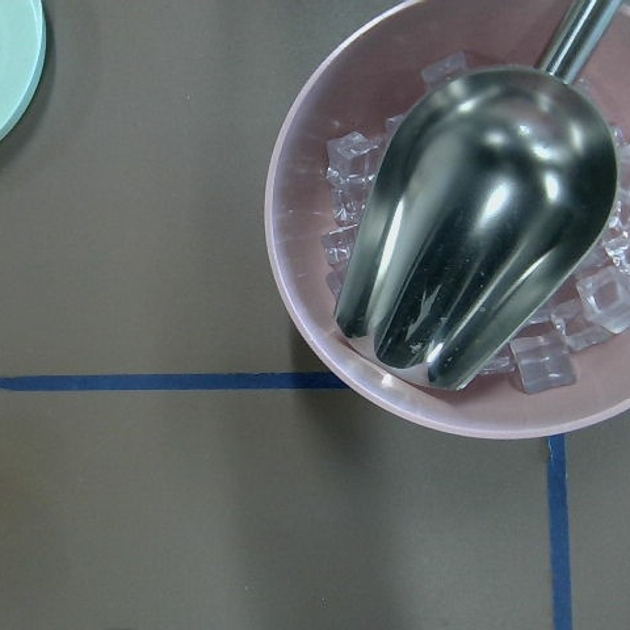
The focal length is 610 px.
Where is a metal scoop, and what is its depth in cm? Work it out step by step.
Position in the image: (495, 190)
Endpoints: (410, 112), (584, 253)
Apparent size = √((584 - 410)² + (253 - 112)²) = 224 px
Real size ≈ 9.6 cm
Depth = focal length · real size / apparent size = 610 · 9.6 / 224 = 26.1 cm
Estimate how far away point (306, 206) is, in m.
0.309
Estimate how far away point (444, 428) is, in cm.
26.2
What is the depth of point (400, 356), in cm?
28.9
